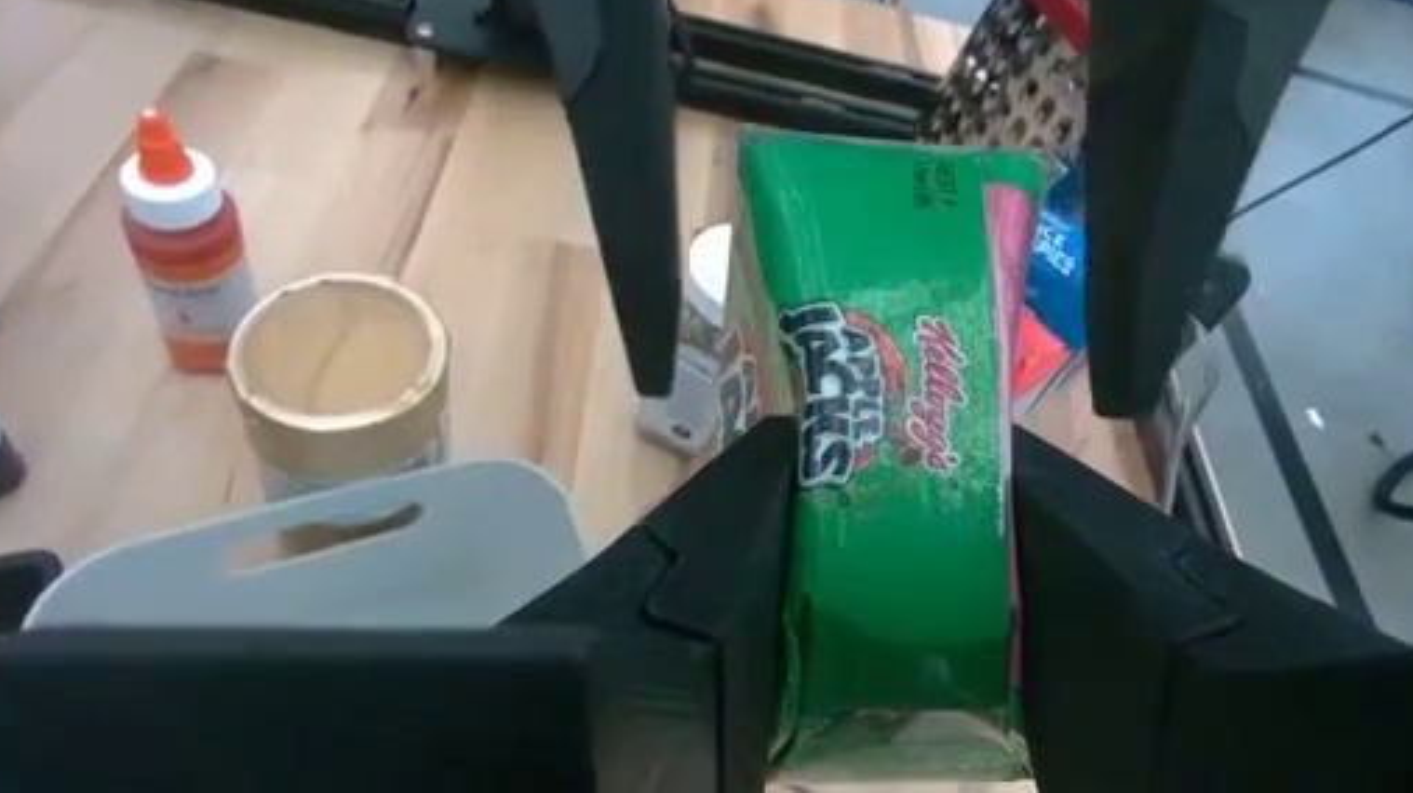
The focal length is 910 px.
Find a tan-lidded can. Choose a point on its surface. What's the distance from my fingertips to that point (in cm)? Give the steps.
Where the fingertips would meet: at (906, 451), depth ≈ 10.9 cm
Tan-lidded can: at (342, 342), depth ≈ 27.1 cm
Forward = object depth - fingertip depth = 27.1 - 10.9 = 16.2 cm
Right of the fingertips ≈ -15.4 cm
Down from the fingertips ≈ -0.5 cm
Total distance = sqrt(forward^2 + right^2 + down^2) = sqrt(16.2^2 + (-15.4)^2 + (-0.5)^2) = 22.4 cm
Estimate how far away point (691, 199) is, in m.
0.507
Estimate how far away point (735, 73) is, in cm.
56.9
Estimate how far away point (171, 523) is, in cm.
32.2
